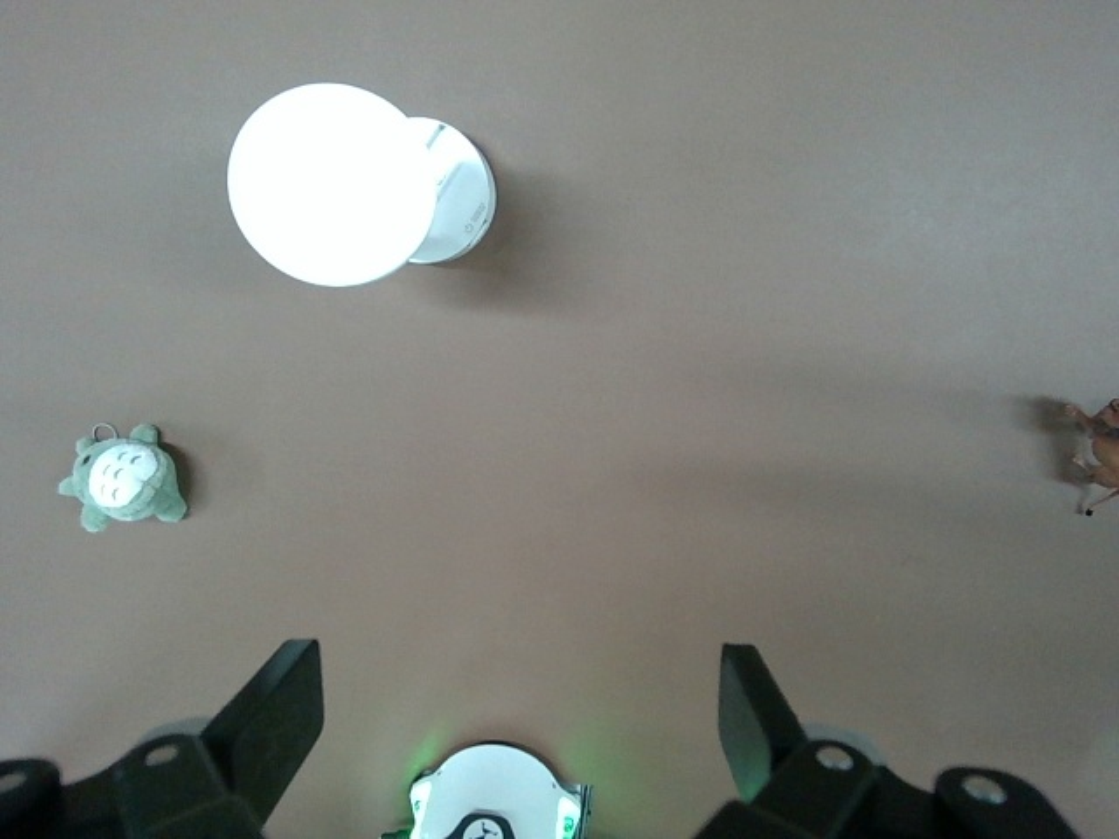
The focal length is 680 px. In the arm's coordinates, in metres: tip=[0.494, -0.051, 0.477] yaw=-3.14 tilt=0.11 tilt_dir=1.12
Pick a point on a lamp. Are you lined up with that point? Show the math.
Lamp: at (352, 191)
Where the gripper would land: (579, 397)
Error right in the picture ≈ -0.121 m
Error up in the picture ≈ 0.154 m
Picture right, in the arm's axes = (cos(yaw), sin(yaw)) = (cos(-3.14), sin(-3.14)) = (-1.000, -0.002)
Picture up, in the arm's axes = (-sin(yaw), cos(yaw)) = (0.002, -1.000)
Move = error right × picture right + error up × picture up = -0.121 × (-1.000, -0.002) + 0.154 × (0.002, -1.000) = (0.121, -0.154) m
Target = tip + move = (0.494, -0.051) + (0.121, -0.154) = (0.615, -0.205) m
Length of the move = √(0.121² + (-0.154)²) = 0.196 m
Lined up (within 0.02 m)? 0.196 ≥ 0.02, so no
